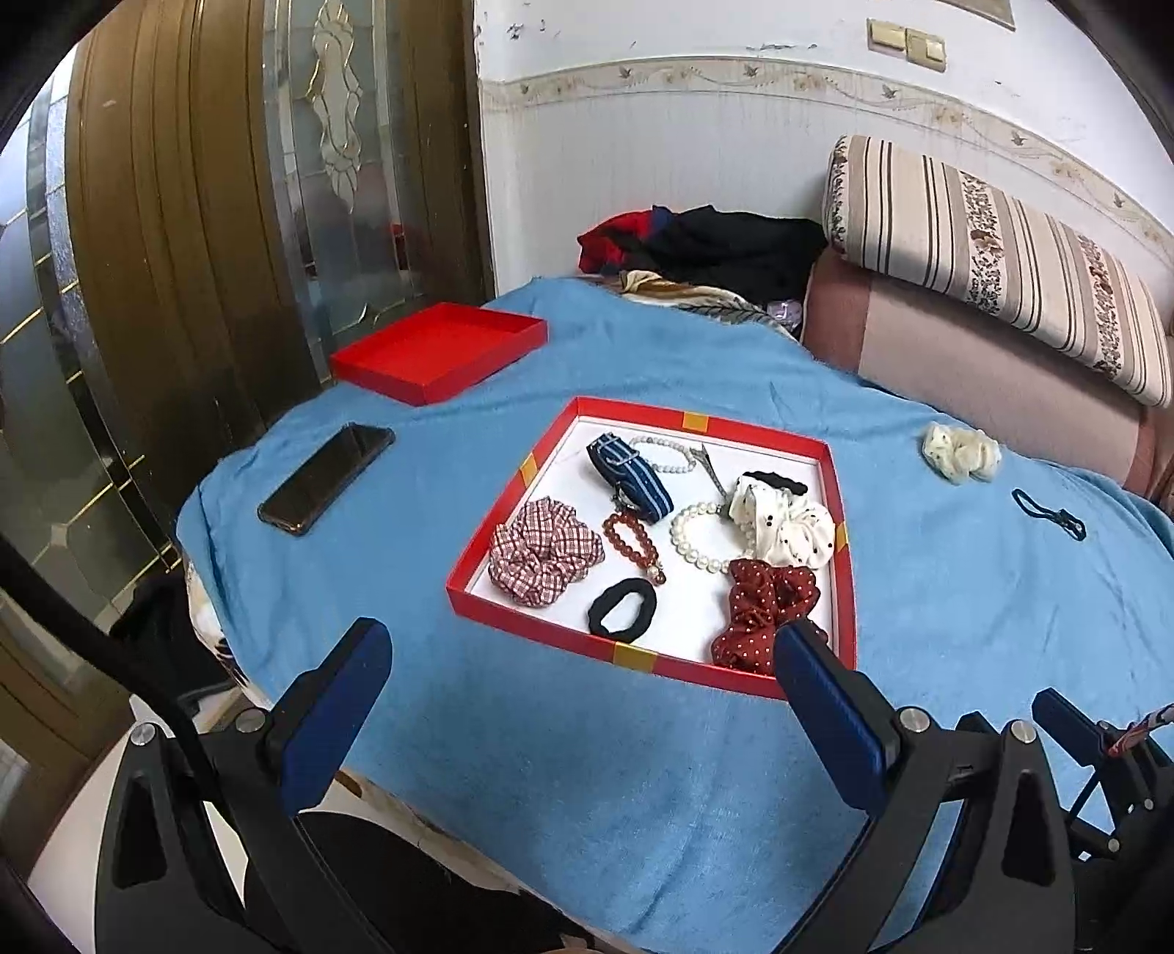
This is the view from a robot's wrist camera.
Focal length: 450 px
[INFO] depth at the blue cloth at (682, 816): 19 cm.
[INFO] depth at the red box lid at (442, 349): 62 cm.
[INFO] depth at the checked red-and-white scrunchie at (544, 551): 29 cm.
